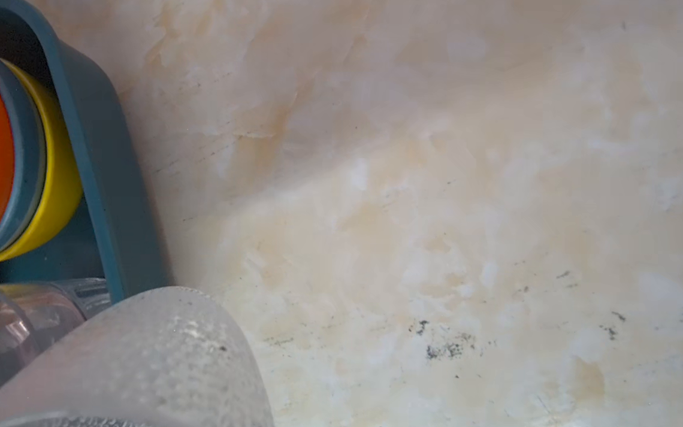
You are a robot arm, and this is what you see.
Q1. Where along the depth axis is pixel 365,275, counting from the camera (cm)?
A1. 23 centimeters from the camera.

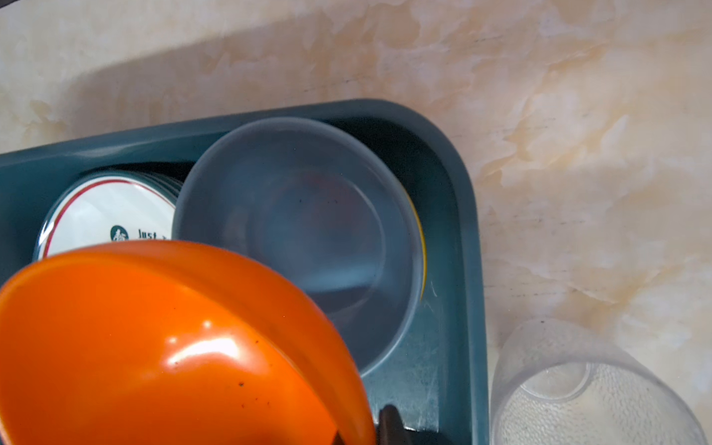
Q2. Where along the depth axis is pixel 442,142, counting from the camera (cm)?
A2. 14 centimeters from the camera.

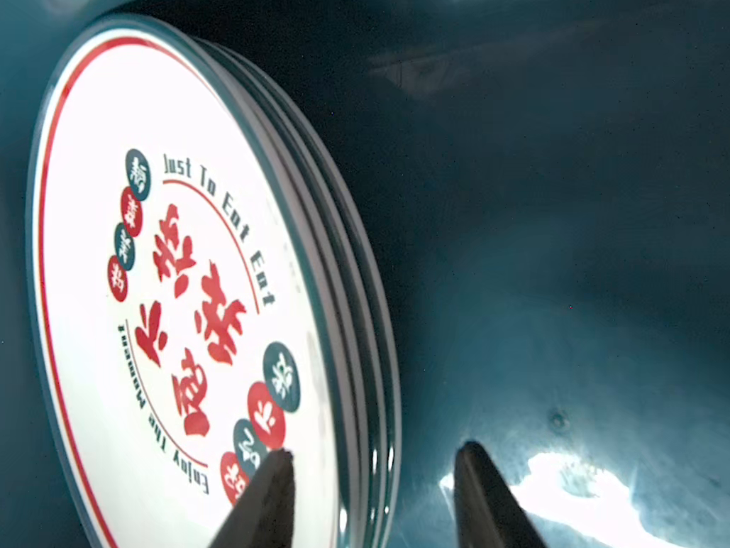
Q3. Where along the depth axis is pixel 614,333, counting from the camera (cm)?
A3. 11 centimeters from the camera.

